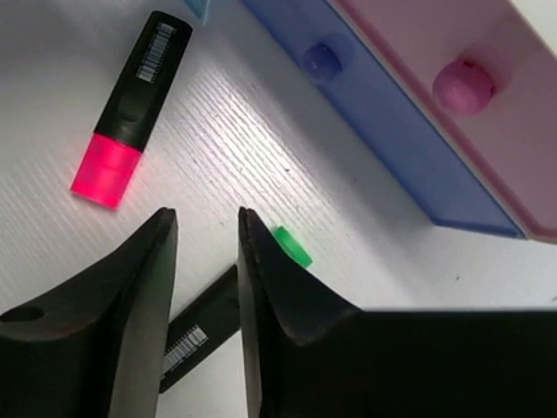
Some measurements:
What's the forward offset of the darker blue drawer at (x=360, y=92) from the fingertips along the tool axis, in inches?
4.1
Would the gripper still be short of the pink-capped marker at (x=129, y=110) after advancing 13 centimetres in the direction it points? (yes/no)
no
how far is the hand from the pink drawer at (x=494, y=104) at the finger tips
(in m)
0.103
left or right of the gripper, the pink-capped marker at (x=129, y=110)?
left
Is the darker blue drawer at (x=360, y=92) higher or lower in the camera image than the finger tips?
higher
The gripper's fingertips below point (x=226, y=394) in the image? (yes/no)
no
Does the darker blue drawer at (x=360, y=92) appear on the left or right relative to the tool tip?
right
